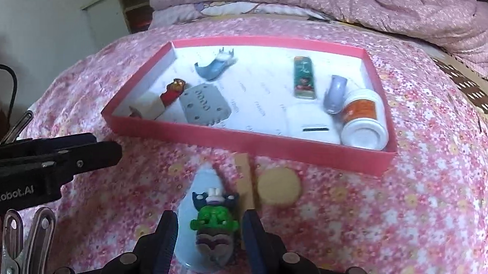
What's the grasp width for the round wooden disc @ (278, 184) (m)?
0.032 m
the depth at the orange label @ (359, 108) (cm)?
14.4 cm
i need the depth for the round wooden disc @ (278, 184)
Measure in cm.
15.6 cm
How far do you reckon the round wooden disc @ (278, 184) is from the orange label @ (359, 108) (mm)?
89 mm
